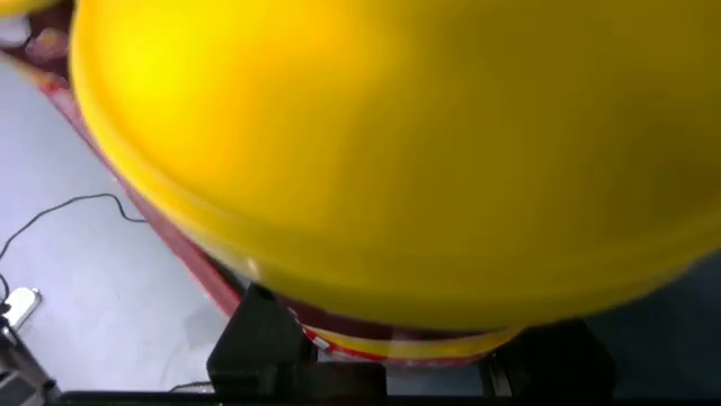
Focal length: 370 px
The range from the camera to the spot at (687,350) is 252 mm.
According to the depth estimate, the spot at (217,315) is 314 mm from the camera.
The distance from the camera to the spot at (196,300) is 322 mm.
